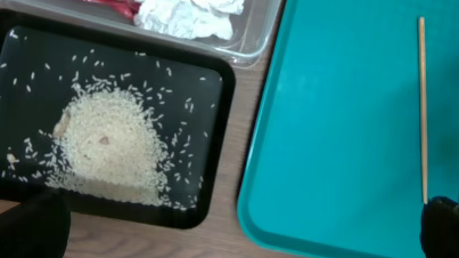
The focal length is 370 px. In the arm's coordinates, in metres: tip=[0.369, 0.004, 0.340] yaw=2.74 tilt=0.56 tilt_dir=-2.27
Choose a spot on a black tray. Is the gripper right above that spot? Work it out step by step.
Black tray: at (1, 112)
Spot straight below the gripper: (192, 131)
Gap right in the picture ≈ -0.208 m
Gap up in the picture ≈ 0.021 m
Picture right, in the arm's axes = (cos(yaw), sin(yaw)) = (cos(2.74), sin(2.74)) = (-0.920, 0.391)
Picture up, in the arm's axes = (-sin(yaw), cos(yaw)) = (-0.391, -0.920)
Move = gap right · picture right + gap up · picture up = -0.208 · (-0.920, 0.391) + 0.021 · (-0.391, -0.920) = (0.183, -0.101) m
New position = tip + move = (0.369, 0.004) + (0.183, -0.101) = (0.552, -0.097) m
Length of the move = √(0.183² + (-0.101)²) = 0.209 m
Lined up (within 0.02 m)? 0.209 ≥ 0.02, so no
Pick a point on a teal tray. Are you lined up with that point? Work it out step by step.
Teal tray: at (330, 202)
Spot straight below the gripper: (192, 131)
Gap right in the picture ≈ 0.171 m
Gap up in the picture ≈ -0.089 m
Picture right, in the arm's axes = (cos(yaw), sin(yaw)) = (cos(2.74), sin(2.74)) = (-0.920, 0.391)
Picture up, in the arm's axes = (-sin(yaw), cos(yaw)) = (-0.391, -0.920)
Move = gap right · picture right + gap up · picture up = 0.171 · (-0.920, 0.391) + (-0.089) · (-0.391, -0.920) = (-0.123, 0.149) m
New position = tip + move = (0.369, 0.004) + (-0.123, 0.149) = (0.246, 0.153) m
Length of the move = √((-0.123)² + 0.149²) = 0.193 m
Lined up (within 0.02 m)? 0.193 ≥ 0.02, so no
